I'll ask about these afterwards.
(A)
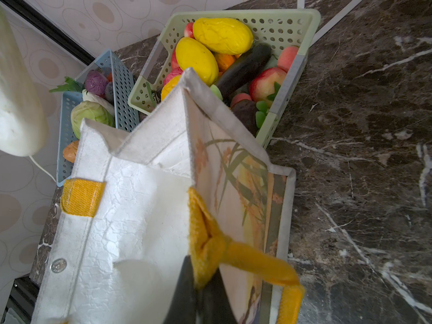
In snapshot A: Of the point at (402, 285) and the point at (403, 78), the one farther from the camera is the point at (403, 78).
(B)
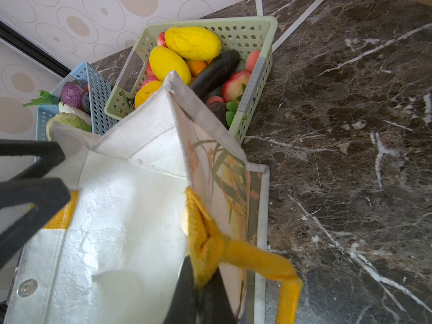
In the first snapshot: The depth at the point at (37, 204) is 540 mm.
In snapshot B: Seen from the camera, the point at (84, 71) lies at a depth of 458 mm.
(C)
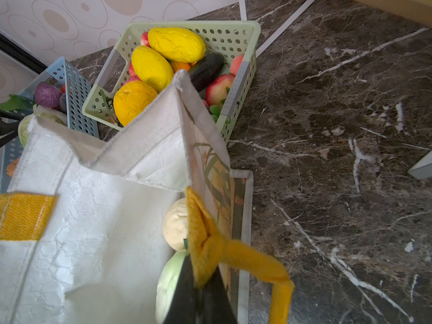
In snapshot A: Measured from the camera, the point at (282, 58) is 301 mm away.
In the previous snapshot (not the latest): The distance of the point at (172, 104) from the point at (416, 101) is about 326 mm.
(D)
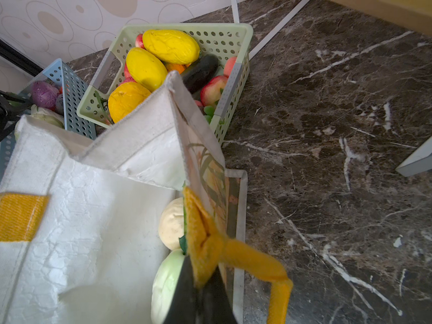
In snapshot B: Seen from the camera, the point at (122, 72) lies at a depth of 373 mm.
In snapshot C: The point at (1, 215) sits 143 mm from the camera.
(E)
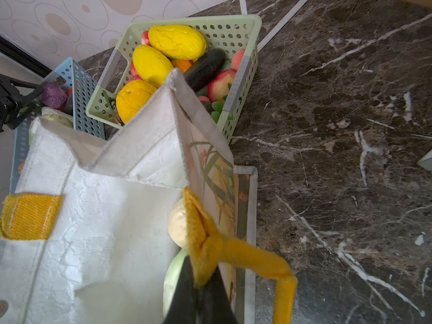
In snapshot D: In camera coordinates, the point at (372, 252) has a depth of 232 mm.
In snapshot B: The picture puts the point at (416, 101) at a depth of 257 mm.
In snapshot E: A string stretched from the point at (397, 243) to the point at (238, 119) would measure 249 mm.
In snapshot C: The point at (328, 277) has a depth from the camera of 235 mm.
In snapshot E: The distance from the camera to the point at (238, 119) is 325 mm.
